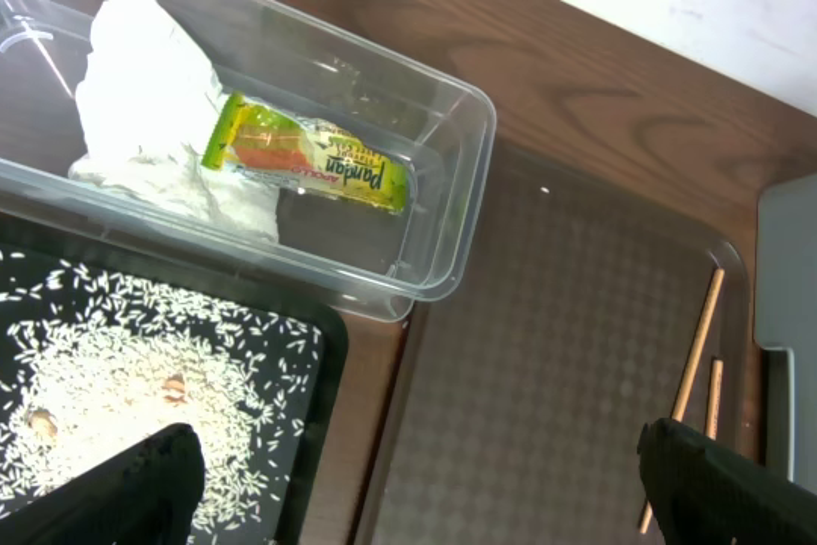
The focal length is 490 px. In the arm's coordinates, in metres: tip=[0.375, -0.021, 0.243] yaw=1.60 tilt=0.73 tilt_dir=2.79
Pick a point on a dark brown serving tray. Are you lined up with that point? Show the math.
Dark brown serving tray: at (543, 361)
Where the gripper would land if it went straight down: (296, 400)
Gap right in the picture ≈ 0.187 m
Gap up in the picture ≈ 0.030 m
Picture right, in the arm's axes = (cos(yaw), sin(yaw)) = (cos(1.60), sin(1.60)) = (-0.029, 1.000)
Picture up, in the arm's axes = (-sin(yaw), cos(yaw)) = (-1.000, -0.029)
Move = gap right · picture right + gap up · picture up = 0.187 · (-0.029, 1.000) + 0.030 · (-1.000, -0.029) = (-0.035, 0.186) m
New position = tip + move = (0.375, -0.021) + (-0.035, 0.186) = (0.340, 0.165) m
Distance to move = √((-0.035)² + 0.186²) = 0.189 m
Lined up (within 0.02 m)? 0.189 ≥ 0.02, so no
